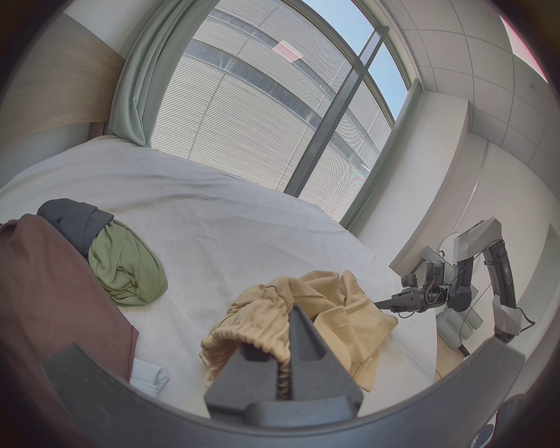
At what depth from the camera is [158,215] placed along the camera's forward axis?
29.5 centimetres

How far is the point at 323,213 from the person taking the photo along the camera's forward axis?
1.46m

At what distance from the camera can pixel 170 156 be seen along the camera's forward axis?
73.9cm

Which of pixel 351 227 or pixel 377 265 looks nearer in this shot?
pixel 377 265

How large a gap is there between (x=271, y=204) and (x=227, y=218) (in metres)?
0.41

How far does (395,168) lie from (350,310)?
2189 mm

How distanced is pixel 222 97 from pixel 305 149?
0.89 meters

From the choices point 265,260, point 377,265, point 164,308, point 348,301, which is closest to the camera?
point 164,308

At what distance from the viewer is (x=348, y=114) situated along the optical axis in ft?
4.19

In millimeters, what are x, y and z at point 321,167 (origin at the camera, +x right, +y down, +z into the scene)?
(432, -592, 1481)

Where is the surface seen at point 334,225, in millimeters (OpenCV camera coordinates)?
(465, 5, 1227)

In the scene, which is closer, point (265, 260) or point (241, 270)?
point (241, 270)

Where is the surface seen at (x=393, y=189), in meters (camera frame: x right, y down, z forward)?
(1.492, -0.462, 1.668)

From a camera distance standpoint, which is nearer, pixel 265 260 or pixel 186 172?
pixel 265 260

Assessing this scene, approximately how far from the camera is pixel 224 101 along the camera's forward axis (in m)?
0.85

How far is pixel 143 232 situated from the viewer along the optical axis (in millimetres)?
233

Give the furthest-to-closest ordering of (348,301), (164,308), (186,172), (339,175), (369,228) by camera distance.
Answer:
(369,228) > (339,175) > (186,172) > (348,301) > (164,308)

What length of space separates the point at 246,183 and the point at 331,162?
102.4 centimetres

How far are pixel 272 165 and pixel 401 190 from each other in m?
1.65

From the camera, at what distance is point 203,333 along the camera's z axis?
0.16m

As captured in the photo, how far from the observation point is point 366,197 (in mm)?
1859

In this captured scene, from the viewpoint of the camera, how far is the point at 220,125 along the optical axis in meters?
0.93

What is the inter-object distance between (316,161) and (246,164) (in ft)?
2.19
